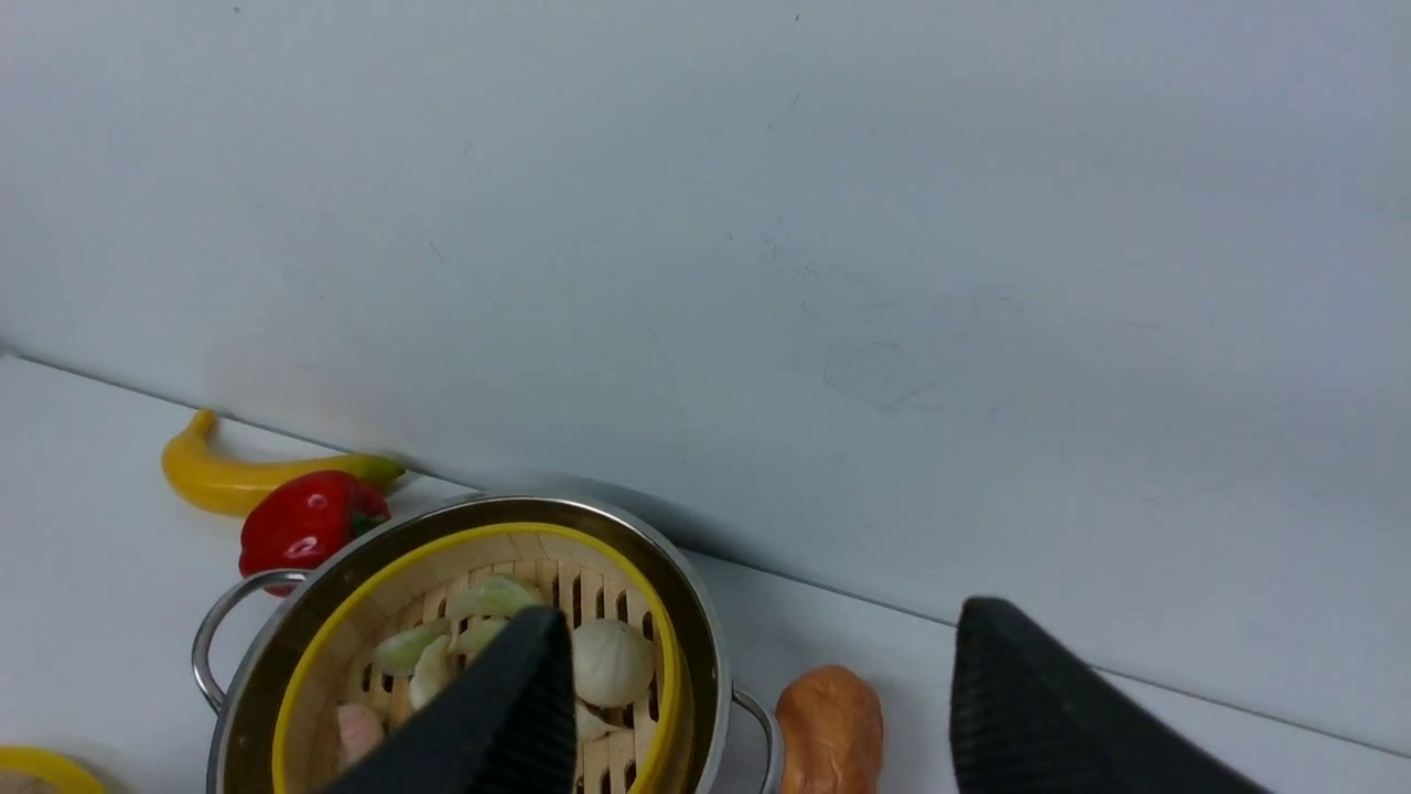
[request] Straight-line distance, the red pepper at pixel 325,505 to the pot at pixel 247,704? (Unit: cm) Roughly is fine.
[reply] 13 centimetres.
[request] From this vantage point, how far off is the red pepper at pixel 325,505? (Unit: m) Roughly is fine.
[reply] 0.63 metres.
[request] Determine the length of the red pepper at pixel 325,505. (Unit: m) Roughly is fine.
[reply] 0.09 metres.
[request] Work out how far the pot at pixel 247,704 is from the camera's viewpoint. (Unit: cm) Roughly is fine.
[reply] 55 centimetres.
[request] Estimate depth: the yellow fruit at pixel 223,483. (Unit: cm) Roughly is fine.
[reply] 69 centimetres.
